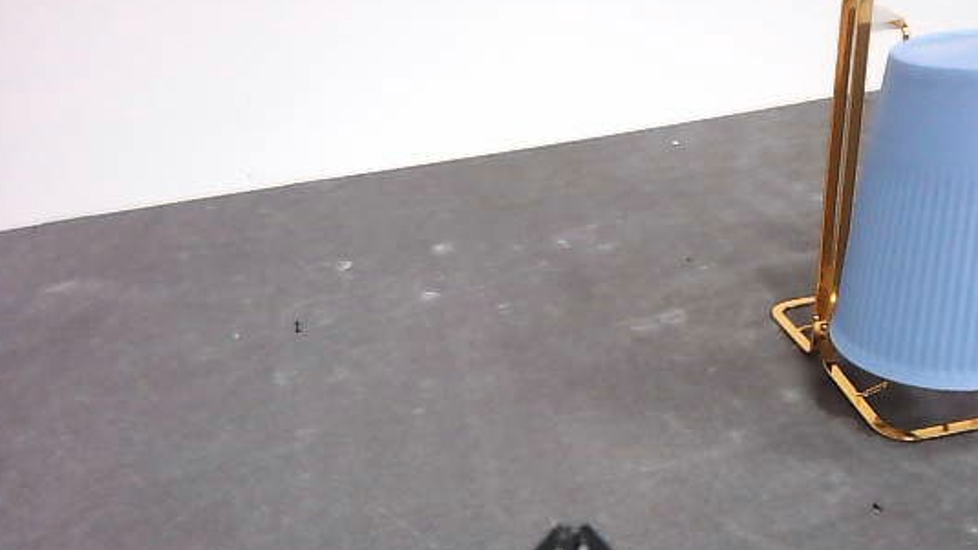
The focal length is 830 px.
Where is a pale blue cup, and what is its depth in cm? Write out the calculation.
Position in the image: (953, 275)
Opposite edges: (943, 387), (966, 32)
Span in the image = sqrt((966 - 943)**2 + (387 - 32)**2) = 356 px
True span ~ 11.9 cm
Depth = focal length * true span / span in the image = 830 * 11.9 / 356 = 27.7 cm
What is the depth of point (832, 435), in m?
0.346
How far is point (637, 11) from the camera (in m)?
0.692
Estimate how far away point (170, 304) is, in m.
0.503
